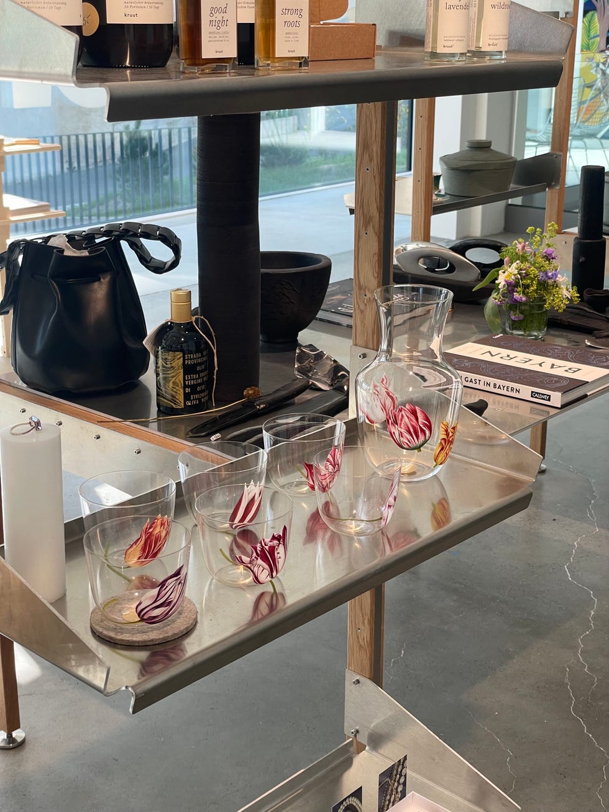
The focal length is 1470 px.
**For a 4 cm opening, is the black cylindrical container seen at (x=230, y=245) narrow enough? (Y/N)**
N

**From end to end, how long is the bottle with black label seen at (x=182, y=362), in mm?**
171 mm

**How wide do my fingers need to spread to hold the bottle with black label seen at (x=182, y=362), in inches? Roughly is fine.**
3 in

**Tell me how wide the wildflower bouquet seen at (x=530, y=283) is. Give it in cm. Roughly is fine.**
16 cm

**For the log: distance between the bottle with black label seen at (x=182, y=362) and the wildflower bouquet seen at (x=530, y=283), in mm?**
774 mm

